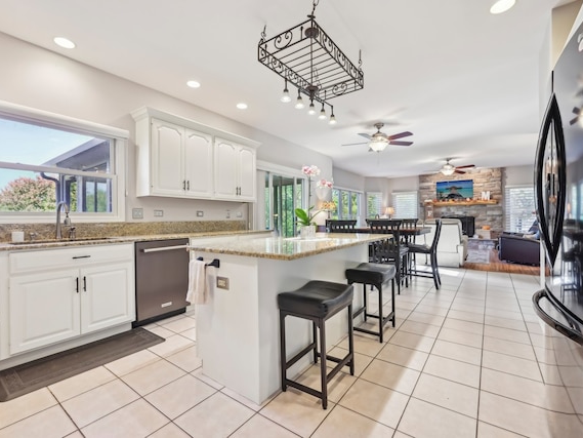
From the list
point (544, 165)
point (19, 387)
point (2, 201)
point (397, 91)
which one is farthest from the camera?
point (397, 91)

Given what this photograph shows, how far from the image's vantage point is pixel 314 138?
590 centimetres

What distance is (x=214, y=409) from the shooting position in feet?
5.44

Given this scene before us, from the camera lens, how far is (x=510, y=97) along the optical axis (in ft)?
13.4

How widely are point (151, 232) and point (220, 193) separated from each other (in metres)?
1.08

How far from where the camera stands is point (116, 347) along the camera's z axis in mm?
2425

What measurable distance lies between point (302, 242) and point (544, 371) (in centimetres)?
190

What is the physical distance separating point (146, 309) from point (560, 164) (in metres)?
3.21

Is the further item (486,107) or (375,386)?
(486,107)

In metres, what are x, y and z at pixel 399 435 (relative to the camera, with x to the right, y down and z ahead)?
(0.54, 1.10, 1.50)

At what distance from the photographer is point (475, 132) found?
18.8ft

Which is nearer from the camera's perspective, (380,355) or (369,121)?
(380,355)

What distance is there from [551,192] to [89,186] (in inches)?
145

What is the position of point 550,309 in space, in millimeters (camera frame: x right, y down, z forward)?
(1055, 369, 1242)

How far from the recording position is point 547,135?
4.50ft

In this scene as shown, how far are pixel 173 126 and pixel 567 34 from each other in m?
3.72

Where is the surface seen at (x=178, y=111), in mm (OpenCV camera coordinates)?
(-1511, -1434, 3777)

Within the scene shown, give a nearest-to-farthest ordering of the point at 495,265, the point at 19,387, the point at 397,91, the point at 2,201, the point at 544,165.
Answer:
the point at 544,165 < the point at 19,387 < the point at 2,201 < the point at 397,91 < the point at 495,265

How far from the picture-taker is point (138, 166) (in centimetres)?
329

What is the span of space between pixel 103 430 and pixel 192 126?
10.3 ft

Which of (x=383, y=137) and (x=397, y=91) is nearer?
(x=397, y=91)

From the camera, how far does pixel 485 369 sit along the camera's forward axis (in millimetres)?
2150

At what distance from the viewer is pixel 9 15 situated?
2.18 m
